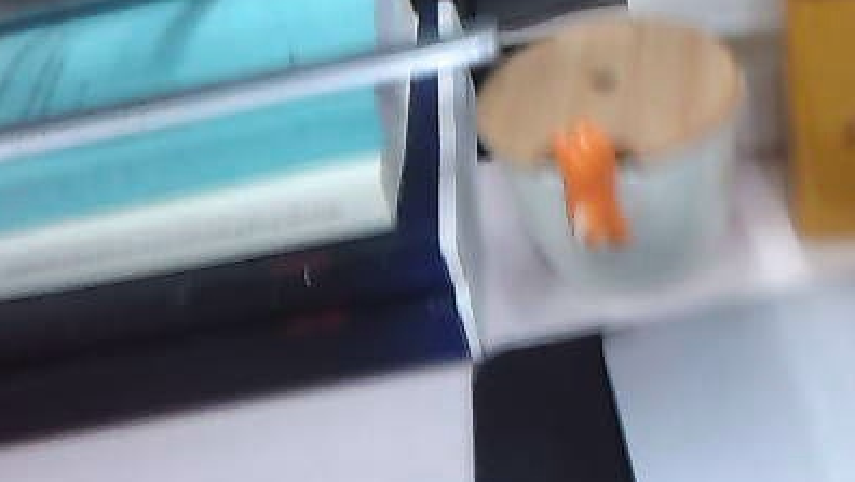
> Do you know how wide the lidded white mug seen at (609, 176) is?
About 3.6 inches across.
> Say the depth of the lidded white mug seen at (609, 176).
About 13.2 inches.
